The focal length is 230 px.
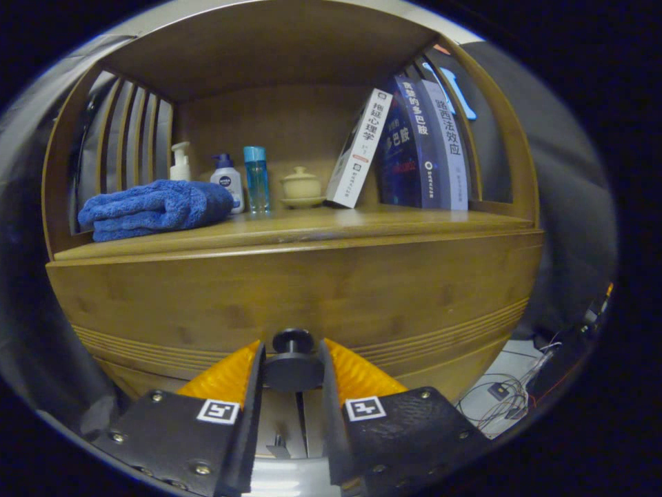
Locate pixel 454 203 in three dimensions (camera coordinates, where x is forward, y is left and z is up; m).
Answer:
(0.290, -0.184, 0.075)

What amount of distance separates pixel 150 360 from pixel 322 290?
0.17 meters

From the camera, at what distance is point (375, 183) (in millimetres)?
491

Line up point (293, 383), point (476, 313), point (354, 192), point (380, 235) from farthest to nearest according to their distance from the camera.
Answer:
point (354, 192) → point (476, 313) → point (380, 235) → point (293, 383)

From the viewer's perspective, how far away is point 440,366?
0.575 ft

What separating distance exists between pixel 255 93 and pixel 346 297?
573 mm

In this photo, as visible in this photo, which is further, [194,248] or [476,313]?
[476,313]

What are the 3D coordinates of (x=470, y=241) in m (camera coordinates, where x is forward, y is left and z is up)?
(0.147, -0.106, 0.007)

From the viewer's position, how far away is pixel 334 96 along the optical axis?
44.0 cm

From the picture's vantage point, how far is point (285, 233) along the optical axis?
0.14m

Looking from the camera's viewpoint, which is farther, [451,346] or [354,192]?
[354,192]

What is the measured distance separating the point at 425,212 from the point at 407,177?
134 mm

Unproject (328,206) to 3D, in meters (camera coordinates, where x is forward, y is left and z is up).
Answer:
(0.392, 0.003, 0.084)

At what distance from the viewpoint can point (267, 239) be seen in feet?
0.44

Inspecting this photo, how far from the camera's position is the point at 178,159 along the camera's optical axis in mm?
346

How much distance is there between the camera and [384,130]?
38.0 cm

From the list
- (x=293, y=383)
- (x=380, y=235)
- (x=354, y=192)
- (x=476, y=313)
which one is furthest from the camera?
(x=354, y=192)

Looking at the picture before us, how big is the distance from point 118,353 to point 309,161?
1.688 feet

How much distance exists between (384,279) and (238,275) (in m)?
0.09

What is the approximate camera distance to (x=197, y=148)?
0.42 metres

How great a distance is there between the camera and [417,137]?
0.942ft

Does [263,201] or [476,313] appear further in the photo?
[263,201]

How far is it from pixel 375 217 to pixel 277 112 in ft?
1.42
